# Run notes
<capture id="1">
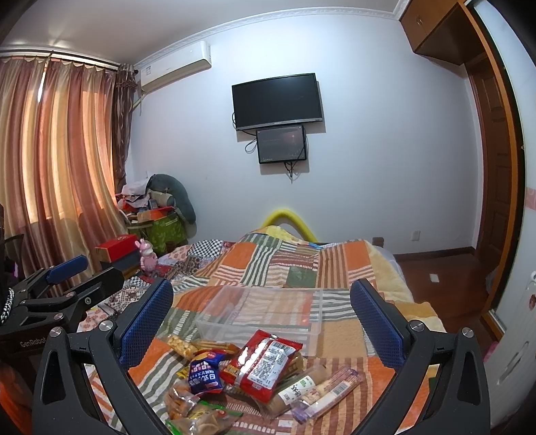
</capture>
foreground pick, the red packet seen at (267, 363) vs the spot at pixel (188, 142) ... The red packet seen at (267, 363).
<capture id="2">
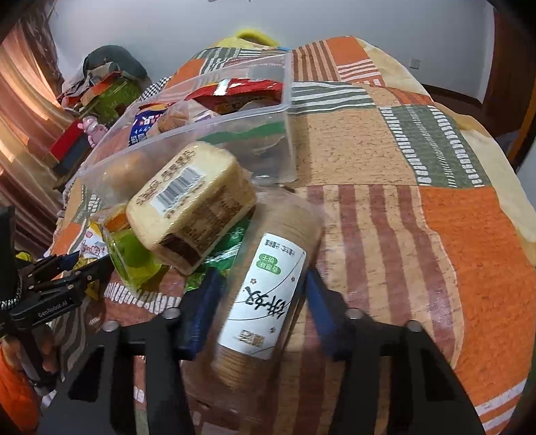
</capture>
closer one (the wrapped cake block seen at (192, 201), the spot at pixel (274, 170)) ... The wrapped cake block seen at (192, 201).
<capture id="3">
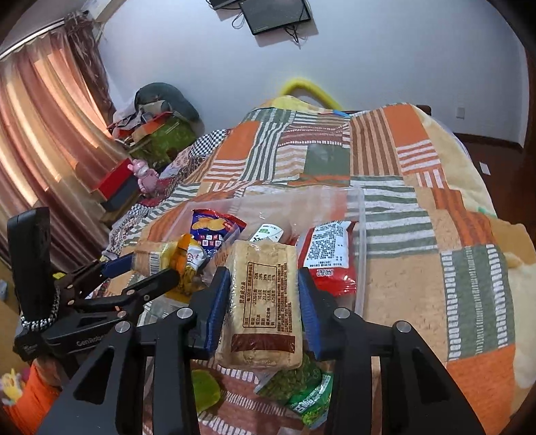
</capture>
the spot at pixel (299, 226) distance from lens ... 30.9 centimetres.
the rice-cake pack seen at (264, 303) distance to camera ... 10.0 centimetres.
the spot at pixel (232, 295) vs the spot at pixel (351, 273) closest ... The spot at pixel (232, 295).
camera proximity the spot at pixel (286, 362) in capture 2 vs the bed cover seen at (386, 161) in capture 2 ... The spot at pixel (286, 362) in capture 2.
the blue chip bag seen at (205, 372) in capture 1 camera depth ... 26.2 centimetres.
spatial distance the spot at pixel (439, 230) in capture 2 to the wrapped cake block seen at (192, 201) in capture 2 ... 16.8 centimetres.
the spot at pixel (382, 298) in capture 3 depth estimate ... 18.4 centimetres.
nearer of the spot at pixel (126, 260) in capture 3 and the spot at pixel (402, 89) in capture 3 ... The spot at pixel (126, 260) in capture 3.
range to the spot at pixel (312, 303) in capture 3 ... 8.7 centimetres.
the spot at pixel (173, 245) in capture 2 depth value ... 11.1 centimetres.
